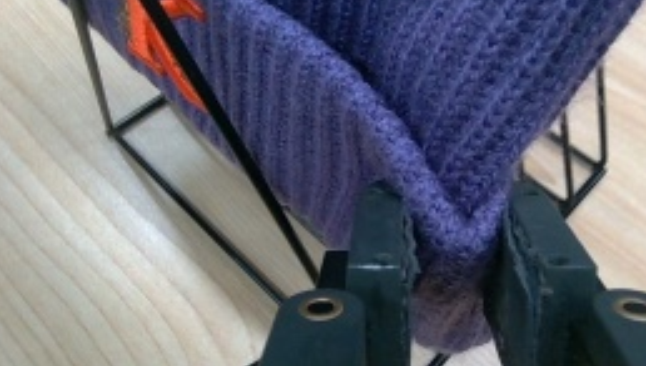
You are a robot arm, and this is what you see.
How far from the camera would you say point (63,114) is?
0.293 metres.
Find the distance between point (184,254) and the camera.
0.250 metres.
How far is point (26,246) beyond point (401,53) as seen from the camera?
0.172 metres.
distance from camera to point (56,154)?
0.281 metres.
